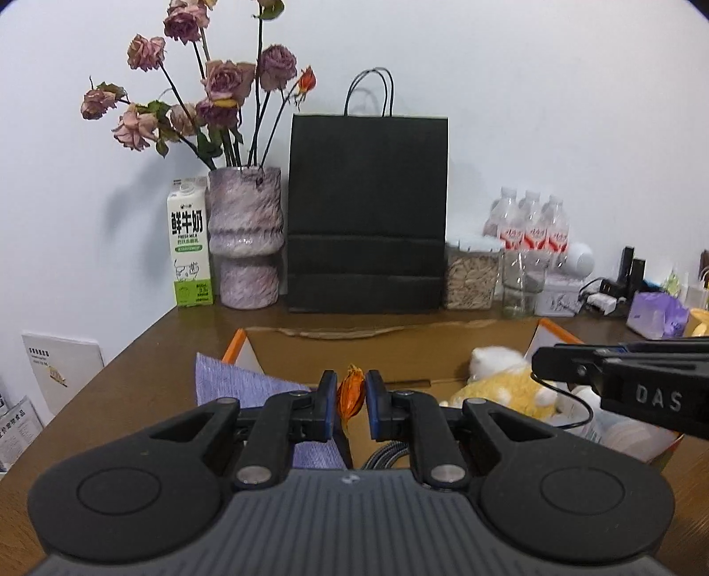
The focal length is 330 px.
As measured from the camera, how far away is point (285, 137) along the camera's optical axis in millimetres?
566

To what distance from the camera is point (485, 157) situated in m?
0.59

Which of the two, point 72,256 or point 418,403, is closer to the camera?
point 418,403

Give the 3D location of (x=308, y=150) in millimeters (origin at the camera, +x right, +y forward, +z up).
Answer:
(-70, 488, 232)

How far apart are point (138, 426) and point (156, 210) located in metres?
0.52

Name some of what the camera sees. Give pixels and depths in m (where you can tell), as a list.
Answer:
- crinkled candy wrapper [351,393]
- purple cloth [249,388]: 0.223 m
- yellow-and-white plush toy [506,382]: 0.248 m
- milk carton [189,242]: 0.534 m
- black paper bag [366,213]: 0.516 m
- open cardboard box [548,337]: 0.322 m

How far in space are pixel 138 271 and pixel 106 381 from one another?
1.379ft

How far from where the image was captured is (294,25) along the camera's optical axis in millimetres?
492

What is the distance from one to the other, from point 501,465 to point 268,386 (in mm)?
206

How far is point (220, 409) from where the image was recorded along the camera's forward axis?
8.7cm

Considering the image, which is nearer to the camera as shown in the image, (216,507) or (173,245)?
(216,507)

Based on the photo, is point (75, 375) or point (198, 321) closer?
point (198, 321)

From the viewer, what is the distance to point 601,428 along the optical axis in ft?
0.56

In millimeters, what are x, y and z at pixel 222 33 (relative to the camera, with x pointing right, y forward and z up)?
(-270, 488, 550)

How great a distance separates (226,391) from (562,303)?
592mm

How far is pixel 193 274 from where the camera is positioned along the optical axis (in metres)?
0.55

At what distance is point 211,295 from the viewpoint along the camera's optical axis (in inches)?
22.57

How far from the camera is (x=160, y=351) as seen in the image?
15.71 inches
